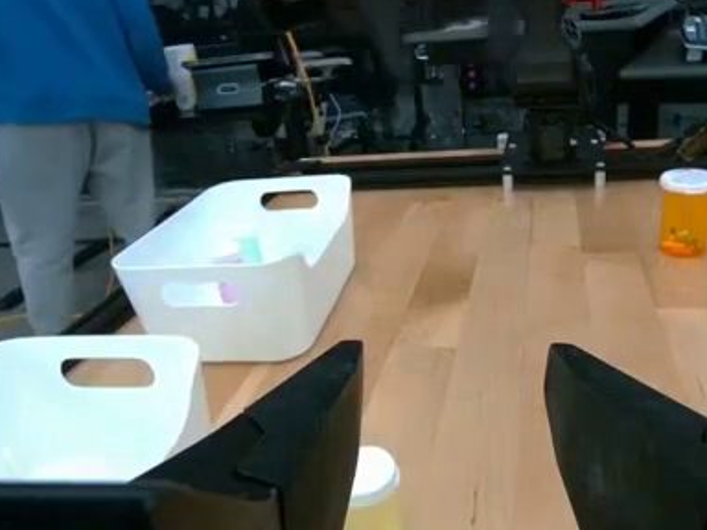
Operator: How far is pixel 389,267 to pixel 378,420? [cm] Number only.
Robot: 22
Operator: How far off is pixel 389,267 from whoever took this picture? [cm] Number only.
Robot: 57
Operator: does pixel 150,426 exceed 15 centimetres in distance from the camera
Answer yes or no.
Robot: yes
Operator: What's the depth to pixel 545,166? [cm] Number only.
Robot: 71
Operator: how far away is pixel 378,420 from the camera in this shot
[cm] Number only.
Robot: 37
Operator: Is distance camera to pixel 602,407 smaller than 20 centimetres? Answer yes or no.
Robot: yes
